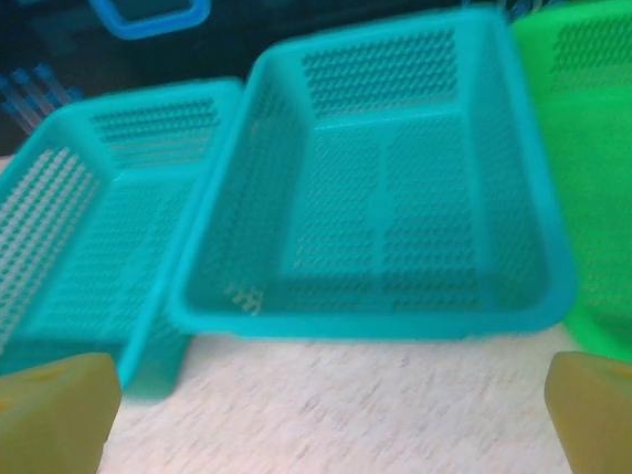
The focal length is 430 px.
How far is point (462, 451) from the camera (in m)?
0.29
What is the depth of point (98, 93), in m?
0.59
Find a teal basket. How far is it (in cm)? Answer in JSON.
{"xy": [380, 202], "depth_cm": 43.9}
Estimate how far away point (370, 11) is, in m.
0.48
